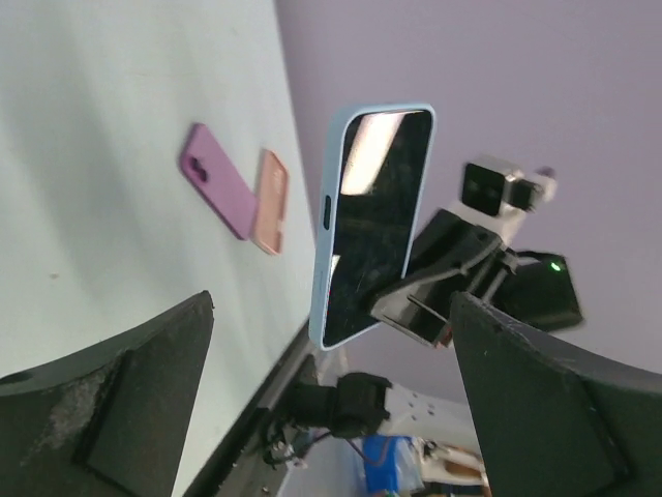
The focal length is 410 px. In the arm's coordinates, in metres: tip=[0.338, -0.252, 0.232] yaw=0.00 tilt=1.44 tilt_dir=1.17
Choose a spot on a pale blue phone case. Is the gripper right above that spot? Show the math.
Pale blue phone case: at (338, 124)
Spot straight below the gripper: left of the picture
Error right in the picture ≈ 0.020 m
Error up in the picture ≈ 0.085 m
Picture right, in the arm's axes = (cos(yaw), sin(yaw)) = (cos(0.00), sin(0.00)) = (1.000, 0.000)
Picture up, in the arm's axes = (-sin(yaw), cos(yaw)) = (0.000, 1.000)
Move = error right × picture right + error up × picture up = 0.020 × (1.000, 0.000) + 0.085 × (0.000, 1.000) = (0.020, 0.085) m
Target = tip + move = (0.338, -0.252) + (0.020, 0.085) = (0.358, -0.167) m
Length of the move = √(0.020² + 0.085²) = 0.087 m
Lined up (within 0.02 m)? 0.087 ≥ 0.02, so no
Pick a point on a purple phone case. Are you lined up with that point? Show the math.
Purple phone case: at (205, 165)
Spot straight below the gripper: left of the picture
Error right in the picture ≈ 0.201 m
Error up in the picture ≈ 0.190 m
Picture right, in the arm's axes = (cos(yaw), sin(yaw)) = (cos(0.00), sin(0.00)) = (1.000, 0.000)
Picture up, in the arm's axes = (-sin(yaw), cos(yaw)) = (0.000, 1.000)
Move = error right × picture right + error up × picture up = 0.201 × (1.000, 0.000) + 0.190 × (0.000, 1.000) = (0.201, 0.190) m
Target = tip + move = (0.338, -0.252) + (0.201, 0.190) = (0.539, -0.062) m
Length of the move = √(0.201² + 0.190²) = 0.277 m
Lined up (within 0.02 m)? 0.277 ≥ 0.02, so no
